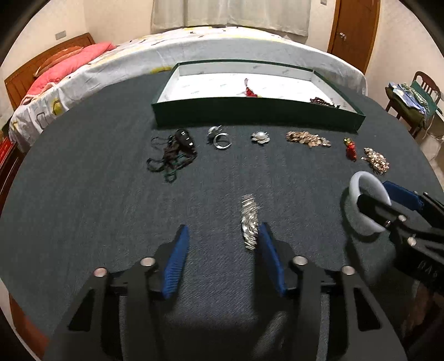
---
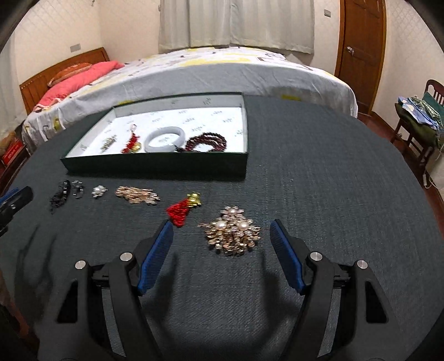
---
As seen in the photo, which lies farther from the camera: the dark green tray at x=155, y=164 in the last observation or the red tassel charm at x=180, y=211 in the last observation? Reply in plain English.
Between the dark green tray at x=155, y=164 in the last observation and the red tassel charm at x=180, y=211 in the last observation, the object deeper in the scene is the dark green tray.
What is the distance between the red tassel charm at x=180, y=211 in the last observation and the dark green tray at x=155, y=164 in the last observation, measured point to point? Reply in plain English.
The red tassel charm at x=180, y=211 in the last observation and the dark green tray at x=155, y=164 in the last observation sit about 72 millimetres from each other.
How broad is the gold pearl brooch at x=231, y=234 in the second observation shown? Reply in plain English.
Width-wise, the gold pearl brooch at x=231, y=234 in the second observation shown comes in at 42 millimetres.
